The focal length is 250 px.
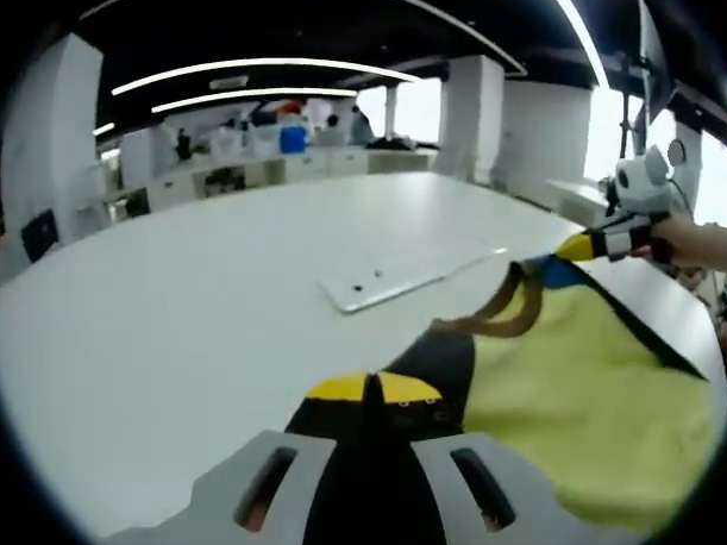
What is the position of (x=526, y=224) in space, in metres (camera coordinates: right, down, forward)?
(0.370, -0.108, 0.481)

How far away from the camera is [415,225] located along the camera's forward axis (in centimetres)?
42.5

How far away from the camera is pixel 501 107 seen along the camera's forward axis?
3.31 meters

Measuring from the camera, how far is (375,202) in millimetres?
538

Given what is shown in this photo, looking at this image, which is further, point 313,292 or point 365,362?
point 313,292

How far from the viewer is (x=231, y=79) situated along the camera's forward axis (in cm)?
391.1

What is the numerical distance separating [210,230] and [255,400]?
37.1 centimetres

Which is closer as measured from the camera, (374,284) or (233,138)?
(374,284)

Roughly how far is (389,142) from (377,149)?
17.2cm

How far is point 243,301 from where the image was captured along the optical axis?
0.767ft

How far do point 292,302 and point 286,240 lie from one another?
15.2 centimetres

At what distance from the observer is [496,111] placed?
10.823ft

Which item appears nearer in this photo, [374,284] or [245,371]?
[245,371]

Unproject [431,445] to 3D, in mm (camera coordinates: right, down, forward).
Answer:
(19, 50, 58)

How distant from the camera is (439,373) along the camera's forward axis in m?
0.14

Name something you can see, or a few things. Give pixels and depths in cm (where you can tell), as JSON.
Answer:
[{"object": "flat white power strip", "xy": [415, 277], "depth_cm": 27.8}, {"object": "brown collar", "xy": [503, 314], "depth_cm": 20.1}, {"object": "white table", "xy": [158, 332], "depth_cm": 18.1}, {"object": "shirt", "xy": [575, 403]}]

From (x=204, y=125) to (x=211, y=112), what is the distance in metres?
0.38

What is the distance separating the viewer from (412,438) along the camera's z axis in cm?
6.2
